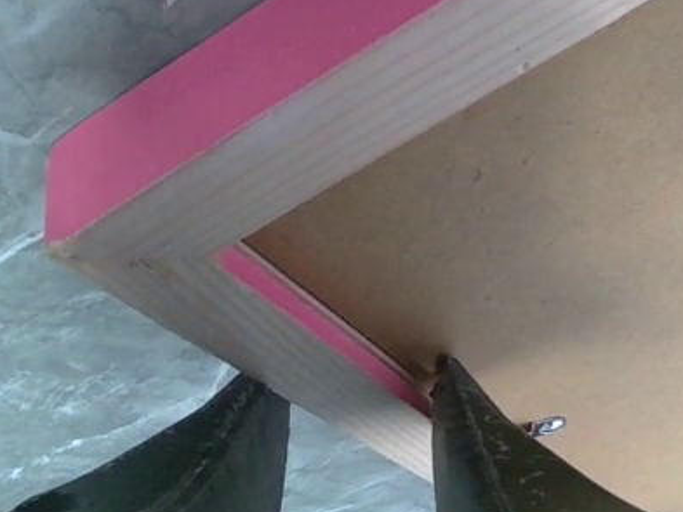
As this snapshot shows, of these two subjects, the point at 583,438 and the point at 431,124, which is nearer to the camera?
the point at 431,124

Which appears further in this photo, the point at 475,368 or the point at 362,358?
the point at 475,368

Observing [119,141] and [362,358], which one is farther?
[362,358]

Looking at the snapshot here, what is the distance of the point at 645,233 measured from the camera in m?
0.130

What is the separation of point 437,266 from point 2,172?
0.067 m

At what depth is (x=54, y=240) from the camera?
9.2 cm

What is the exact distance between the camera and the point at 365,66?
79 millimetres

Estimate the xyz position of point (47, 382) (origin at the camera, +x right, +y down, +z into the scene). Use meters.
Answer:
(-0.055, 0.024, 0.145)

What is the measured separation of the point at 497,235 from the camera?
122mm

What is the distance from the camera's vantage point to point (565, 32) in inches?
3.17

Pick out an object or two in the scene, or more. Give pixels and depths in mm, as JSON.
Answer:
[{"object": "rail", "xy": [344, 37], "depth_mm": 80}]

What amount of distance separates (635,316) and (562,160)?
2.22 inches

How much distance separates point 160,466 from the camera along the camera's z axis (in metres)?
0.080

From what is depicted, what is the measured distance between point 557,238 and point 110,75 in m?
0.075

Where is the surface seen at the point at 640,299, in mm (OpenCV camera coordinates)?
(60, 9, 147)

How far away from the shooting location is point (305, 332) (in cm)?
12.0

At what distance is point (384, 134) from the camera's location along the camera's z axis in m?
0.087
